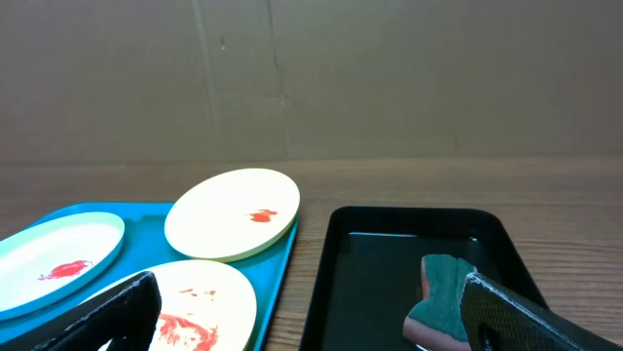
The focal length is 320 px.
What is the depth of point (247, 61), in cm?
58.3
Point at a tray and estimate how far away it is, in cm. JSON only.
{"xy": [146, 252], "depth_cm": 41.4}
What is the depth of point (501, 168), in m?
0.535
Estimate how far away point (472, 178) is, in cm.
51.2
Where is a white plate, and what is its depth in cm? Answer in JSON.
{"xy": [230, 217], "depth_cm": 45.1}
